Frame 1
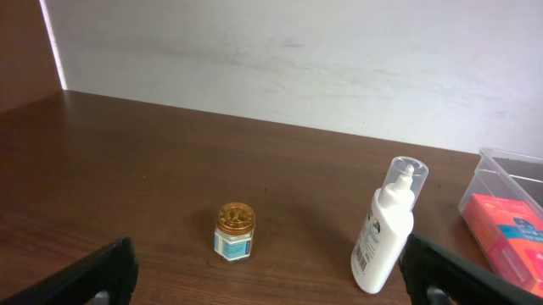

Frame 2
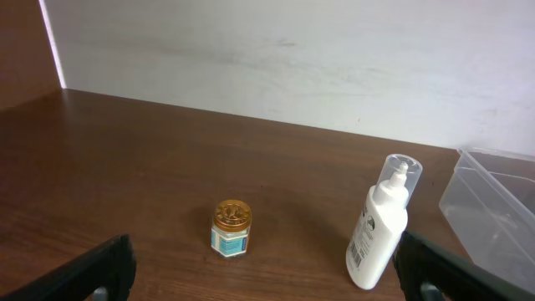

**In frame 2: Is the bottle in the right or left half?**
right

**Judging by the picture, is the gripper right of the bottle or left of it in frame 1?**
left

